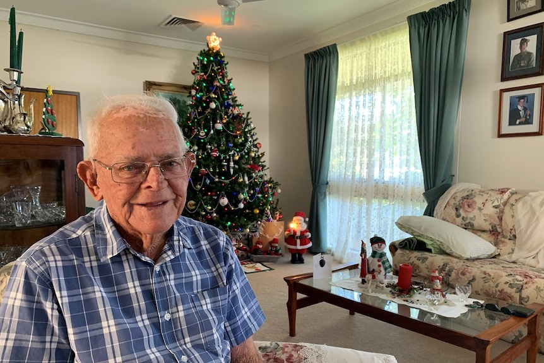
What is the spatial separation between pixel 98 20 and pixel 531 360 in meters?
4.68

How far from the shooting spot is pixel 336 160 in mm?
4484

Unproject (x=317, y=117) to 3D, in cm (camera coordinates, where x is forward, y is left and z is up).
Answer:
(457, -56, 77)

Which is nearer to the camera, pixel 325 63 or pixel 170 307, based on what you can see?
pixel 170 307

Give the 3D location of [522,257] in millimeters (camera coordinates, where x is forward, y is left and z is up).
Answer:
(2561, -1702, -519)

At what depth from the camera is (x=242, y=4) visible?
11.9 ft

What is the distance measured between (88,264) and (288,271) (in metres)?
3.19

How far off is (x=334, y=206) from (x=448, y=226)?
1.85 m

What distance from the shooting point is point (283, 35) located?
15.1 feet

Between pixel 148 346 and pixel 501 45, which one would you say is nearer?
pixel 148 346

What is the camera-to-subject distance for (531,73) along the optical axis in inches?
111

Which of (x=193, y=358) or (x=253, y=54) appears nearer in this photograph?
(x=193, y=358)

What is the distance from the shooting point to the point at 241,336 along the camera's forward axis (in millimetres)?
1087

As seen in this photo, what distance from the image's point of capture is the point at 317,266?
2.45m

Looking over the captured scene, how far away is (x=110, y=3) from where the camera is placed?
363 centimetres

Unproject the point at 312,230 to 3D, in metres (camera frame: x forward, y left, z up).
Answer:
(4.70, -0.51, -0.61)

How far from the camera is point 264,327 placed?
258 centimetres

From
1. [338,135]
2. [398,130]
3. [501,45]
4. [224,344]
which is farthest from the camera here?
[338,135]

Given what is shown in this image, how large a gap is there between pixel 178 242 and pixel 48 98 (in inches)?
59.0

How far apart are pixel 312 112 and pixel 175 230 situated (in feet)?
12.5

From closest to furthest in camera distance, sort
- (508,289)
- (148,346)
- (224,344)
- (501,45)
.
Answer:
(148,346)
(224,344)
(508,289)
(501,45)

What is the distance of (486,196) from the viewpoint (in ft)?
9.45

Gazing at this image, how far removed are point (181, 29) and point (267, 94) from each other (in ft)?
5.29
